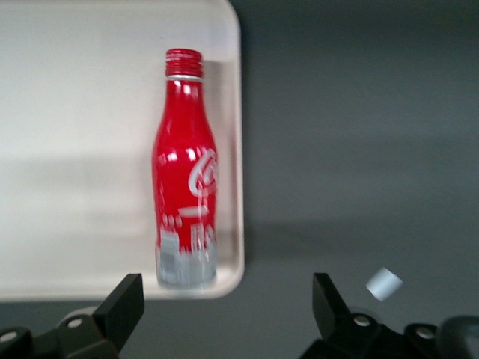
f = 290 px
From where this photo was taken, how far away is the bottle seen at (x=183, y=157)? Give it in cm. About 21.7 cm
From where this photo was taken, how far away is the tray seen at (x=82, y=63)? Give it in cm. About 24.8 cm
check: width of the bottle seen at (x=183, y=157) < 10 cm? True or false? True
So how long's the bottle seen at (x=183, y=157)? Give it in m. About 0.187 m
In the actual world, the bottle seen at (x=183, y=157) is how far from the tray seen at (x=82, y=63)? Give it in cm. About 13.1 cm
